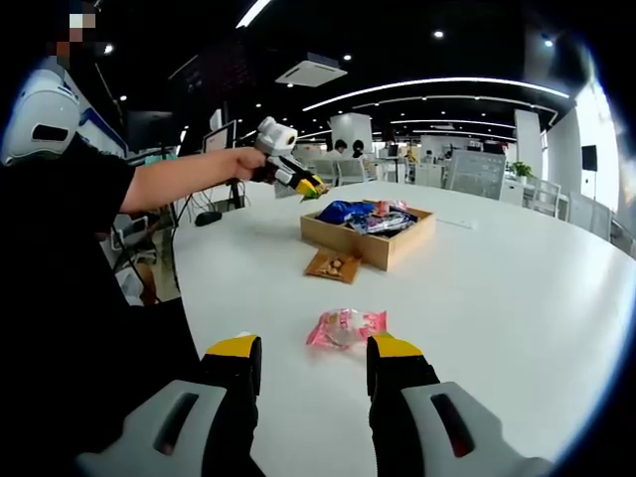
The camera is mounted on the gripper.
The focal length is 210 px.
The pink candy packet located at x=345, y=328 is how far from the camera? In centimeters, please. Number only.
16.6

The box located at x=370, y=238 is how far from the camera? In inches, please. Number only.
11.5

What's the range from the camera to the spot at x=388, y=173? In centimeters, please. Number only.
349.8

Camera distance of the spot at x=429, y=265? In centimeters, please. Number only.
28.3

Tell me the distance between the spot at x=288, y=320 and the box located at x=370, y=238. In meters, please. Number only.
0.161

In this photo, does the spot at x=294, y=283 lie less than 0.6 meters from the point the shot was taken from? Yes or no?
yes

